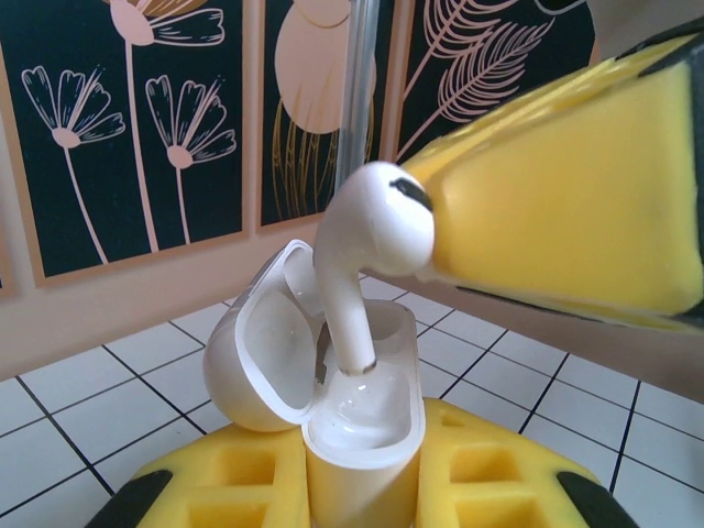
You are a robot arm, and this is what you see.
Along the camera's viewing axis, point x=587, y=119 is 58 millimeters out.
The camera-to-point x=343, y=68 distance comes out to 851 millimeters.
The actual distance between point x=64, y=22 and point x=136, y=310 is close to 372 millimeters.
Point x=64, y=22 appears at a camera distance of 471 millimeters.
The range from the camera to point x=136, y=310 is 639 millimeters.
